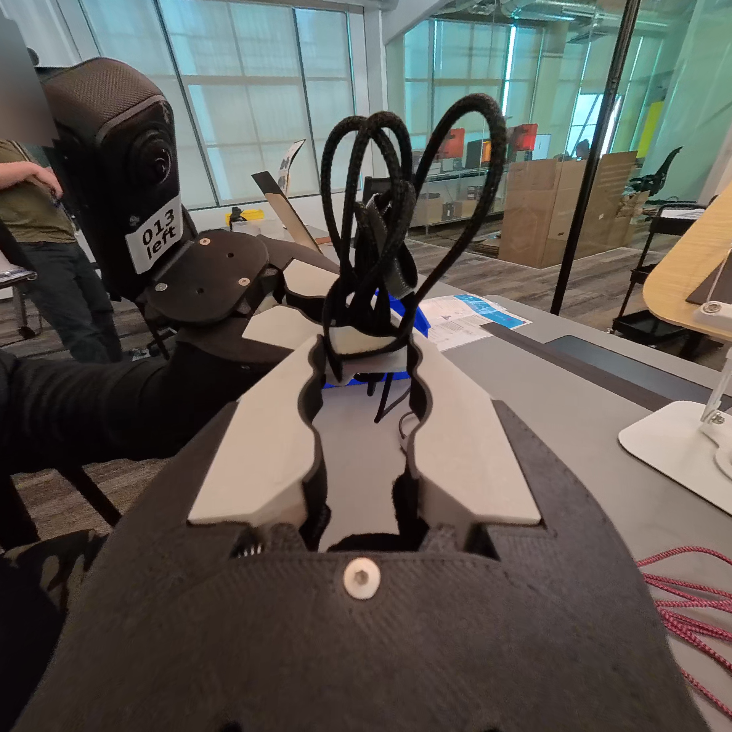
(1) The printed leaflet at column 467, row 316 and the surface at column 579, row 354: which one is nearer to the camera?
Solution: surface at column 579, row 354
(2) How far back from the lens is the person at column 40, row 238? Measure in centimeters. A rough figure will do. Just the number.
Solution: 134
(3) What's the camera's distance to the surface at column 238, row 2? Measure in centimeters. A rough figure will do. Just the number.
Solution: 356
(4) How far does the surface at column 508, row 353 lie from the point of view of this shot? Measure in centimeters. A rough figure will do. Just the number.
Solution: 59
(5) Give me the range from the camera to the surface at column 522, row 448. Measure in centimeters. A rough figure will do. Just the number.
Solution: 8
